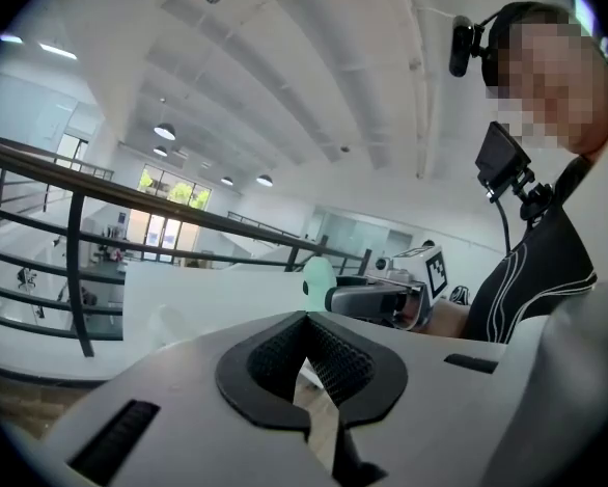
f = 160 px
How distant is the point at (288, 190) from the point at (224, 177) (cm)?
About 314 centimetres, straight-line.
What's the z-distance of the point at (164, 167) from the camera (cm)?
Close to 467 centimetres.
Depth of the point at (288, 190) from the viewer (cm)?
Approximately 583 centimetres.
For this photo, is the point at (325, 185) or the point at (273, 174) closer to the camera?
The point at (325, 185) is nearer the lens.
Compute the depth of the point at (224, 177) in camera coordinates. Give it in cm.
I'd estimate 622 centimetres.
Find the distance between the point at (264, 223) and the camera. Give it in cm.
Its depth is about 633 centimetres.
